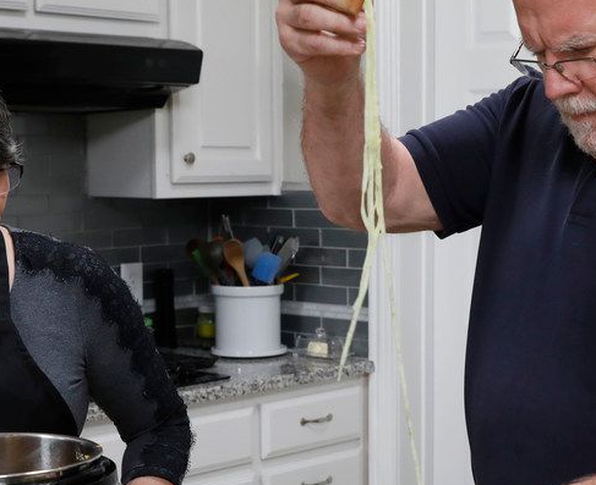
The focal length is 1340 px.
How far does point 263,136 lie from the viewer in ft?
13.5

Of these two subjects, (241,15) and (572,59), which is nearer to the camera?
(572,59)

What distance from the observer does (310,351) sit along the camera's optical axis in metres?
4.02

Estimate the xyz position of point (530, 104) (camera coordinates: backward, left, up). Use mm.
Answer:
(-1989, -342, 203)

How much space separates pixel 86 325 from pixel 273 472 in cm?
194

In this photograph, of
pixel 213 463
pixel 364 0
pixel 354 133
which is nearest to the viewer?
pixel 364 0

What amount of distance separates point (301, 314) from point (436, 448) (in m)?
0.62

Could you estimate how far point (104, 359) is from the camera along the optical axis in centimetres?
185

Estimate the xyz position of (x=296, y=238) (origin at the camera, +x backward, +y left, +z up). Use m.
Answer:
(-4.15, 0.00, 0.01)

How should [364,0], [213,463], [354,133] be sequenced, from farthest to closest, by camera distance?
[213,463], [354,133], [364,0]

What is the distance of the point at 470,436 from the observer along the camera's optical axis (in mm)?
1900

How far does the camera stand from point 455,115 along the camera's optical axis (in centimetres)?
204

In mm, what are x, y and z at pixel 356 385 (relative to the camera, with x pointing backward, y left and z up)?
(-3936, -173, -422)

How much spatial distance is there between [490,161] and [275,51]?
219 centimetres

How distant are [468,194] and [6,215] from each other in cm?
215

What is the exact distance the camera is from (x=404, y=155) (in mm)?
1999

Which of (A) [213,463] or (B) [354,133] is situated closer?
(B) [354,133]

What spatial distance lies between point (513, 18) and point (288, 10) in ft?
7.64

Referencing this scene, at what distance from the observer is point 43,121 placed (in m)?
3.97

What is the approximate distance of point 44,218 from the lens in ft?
12.9

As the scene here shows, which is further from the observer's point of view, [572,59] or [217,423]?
[217,423]

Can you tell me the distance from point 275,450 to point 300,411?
0.14 m

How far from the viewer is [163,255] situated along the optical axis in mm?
4294
